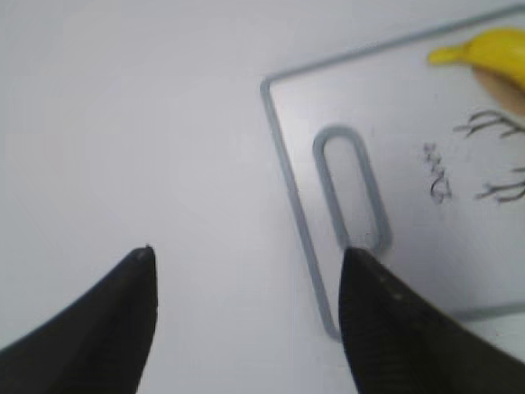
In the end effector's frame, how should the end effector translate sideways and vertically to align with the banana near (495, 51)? 17.9cm right, 3.7cm up.
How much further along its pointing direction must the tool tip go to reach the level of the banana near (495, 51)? Approx. 22.5cm.
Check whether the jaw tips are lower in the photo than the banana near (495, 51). Yes.
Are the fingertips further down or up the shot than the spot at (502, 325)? Up.
